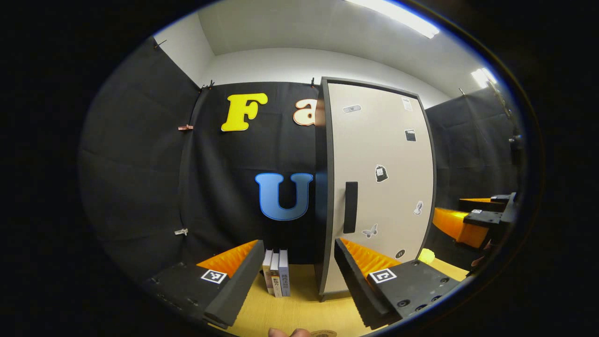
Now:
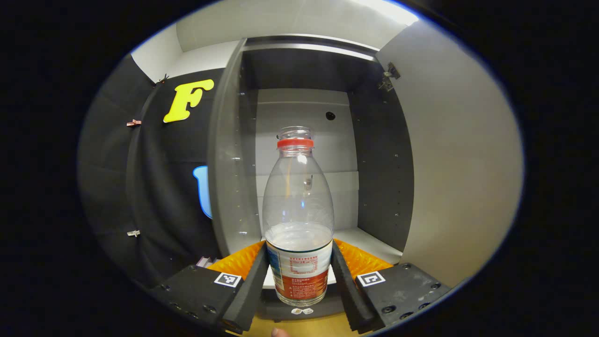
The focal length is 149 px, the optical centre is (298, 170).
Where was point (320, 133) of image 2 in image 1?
hidden
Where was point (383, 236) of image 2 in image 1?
hidden
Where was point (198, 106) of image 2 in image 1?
[256, 119]
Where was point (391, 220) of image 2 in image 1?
hidden
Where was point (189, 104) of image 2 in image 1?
[246, 115]
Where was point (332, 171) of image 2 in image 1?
hidden
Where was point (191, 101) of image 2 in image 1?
[248, 113]
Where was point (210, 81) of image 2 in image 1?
[264, 95]
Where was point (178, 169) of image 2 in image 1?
[239, 174]
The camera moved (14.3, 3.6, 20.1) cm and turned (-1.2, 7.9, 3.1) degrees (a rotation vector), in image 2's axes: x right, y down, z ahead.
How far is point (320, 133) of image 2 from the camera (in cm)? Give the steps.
Same point in image 1: hidden, so can't triangulate
Depth: about 50.8 cm
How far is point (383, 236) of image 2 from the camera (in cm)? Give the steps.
Same point in image 1: hidden, so can't triangulate
Depth: about 34.5 cm
